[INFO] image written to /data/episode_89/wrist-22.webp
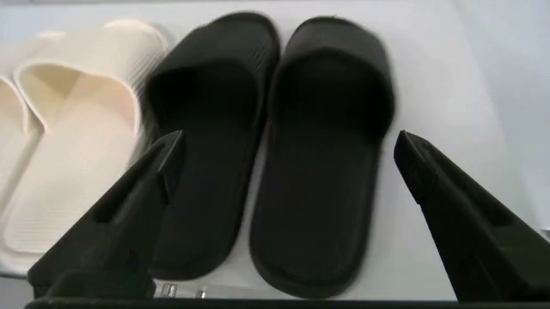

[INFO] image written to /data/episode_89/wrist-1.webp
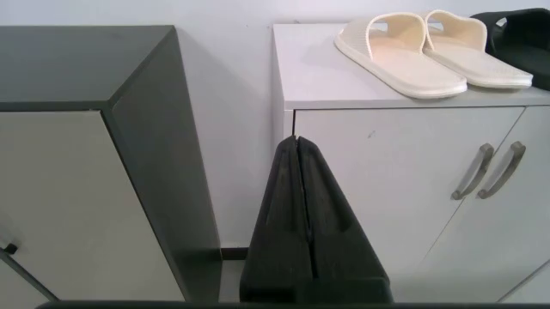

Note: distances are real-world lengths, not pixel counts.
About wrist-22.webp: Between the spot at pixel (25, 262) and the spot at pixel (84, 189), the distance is 2.7 inches.
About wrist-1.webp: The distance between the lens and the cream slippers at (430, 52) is 12.6 inches.
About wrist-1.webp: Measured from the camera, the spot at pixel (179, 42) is 19.2 inches away.
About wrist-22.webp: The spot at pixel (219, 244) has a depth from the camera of 8.9 inches.
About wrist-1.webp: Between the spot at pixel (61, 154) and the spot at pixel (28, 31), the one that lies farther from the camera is the spot at pixel (28, 31).
